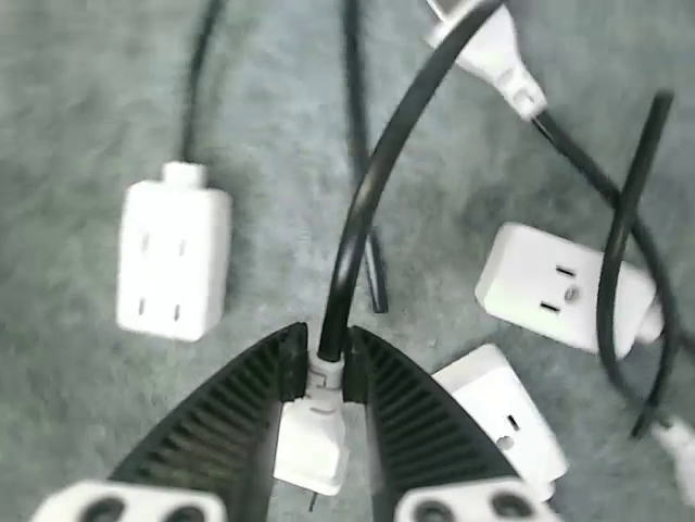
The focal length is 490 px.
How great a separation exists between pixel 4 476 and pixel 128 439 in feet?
0.188

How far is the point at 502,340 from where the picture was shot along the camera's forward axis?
17.8 cm

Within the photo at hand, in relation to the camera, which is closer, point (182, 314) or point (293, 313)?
point (182, 314)

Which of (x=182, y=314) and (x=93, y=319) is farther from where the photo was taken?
(x=93, y=319)

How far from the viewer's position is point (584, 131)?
161 mm

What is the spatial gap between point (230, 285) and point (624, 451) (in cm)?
16.0

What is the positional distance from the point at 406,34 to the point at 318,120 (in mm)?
39

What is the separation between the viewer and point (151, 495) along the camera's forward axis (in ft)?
0.238

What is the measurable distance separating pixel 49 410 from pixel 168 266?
89mm

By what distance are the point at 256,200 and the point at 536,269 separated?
0.096m

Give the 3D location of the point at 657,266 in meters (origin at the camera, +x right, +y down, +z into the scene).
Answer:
(0.091, 0.002, 0.150)

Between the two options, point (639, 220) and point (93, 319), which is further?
point (93, 319)

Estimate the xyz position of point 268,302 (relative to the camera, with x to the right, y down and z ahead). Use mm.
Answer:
(-33, 15, 179)

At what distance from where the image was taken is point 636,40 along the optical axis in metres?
0.154

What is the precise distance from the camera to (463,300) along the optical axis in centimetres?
17.5

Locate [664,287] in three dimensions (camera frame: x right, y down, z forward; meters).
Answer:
(0.094, 0.008, 0.151)

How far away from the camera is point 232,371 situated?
0.343 ft

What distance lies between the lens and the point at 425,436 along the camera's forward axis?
0.091 m

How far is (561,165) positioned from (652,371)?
0.270 feet

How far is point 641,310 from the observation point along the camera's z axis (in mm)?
153

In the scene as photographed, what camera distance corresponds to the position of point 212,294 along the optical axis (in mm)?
163
